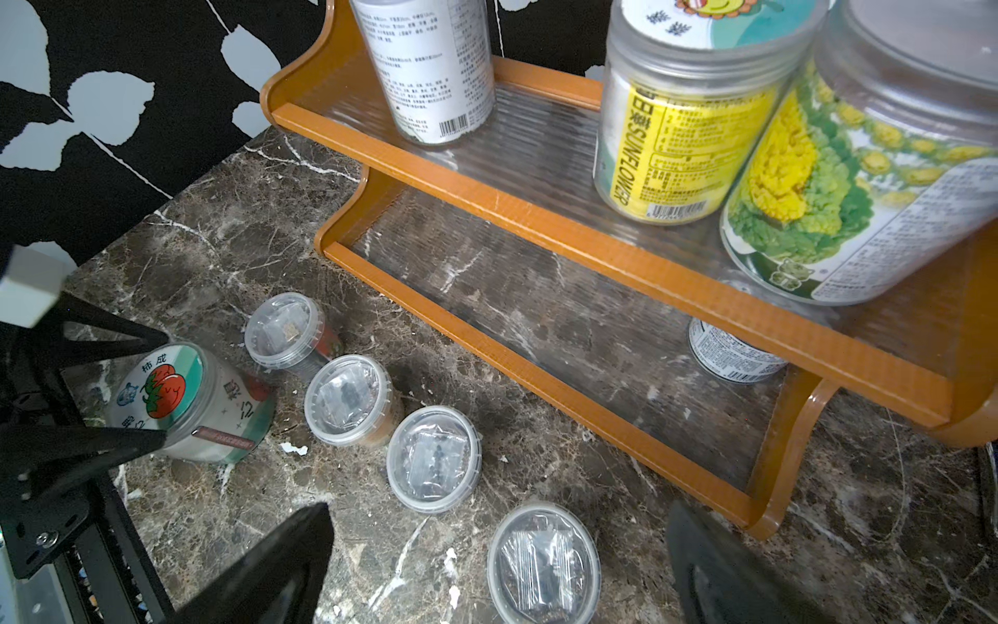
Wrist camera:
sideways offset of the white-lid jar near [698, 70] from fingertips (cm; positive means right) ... 7.9
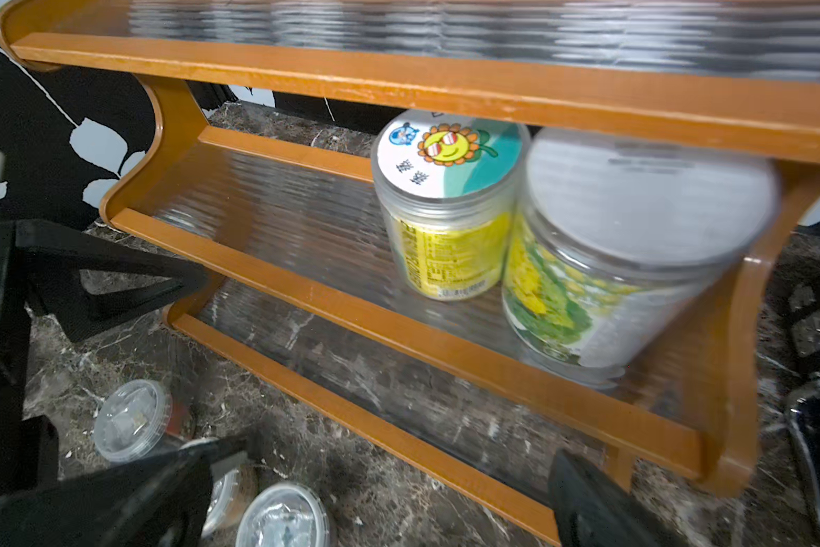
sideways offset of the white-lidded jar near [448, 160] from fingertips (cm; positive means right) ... 3.6
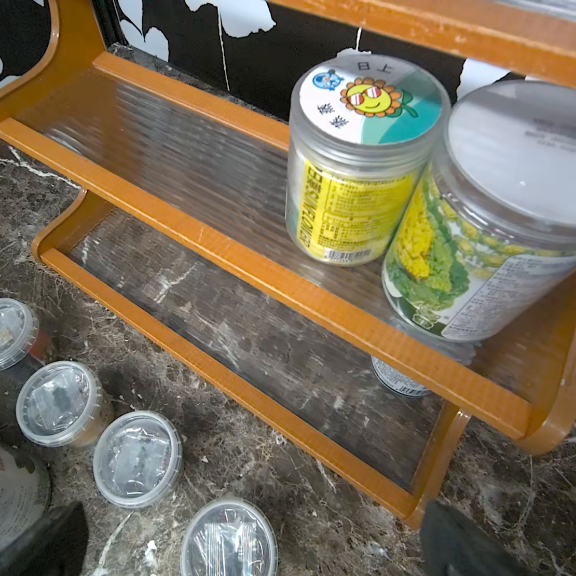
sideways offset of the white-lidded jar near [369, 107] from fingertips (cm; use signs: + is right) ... 6.2
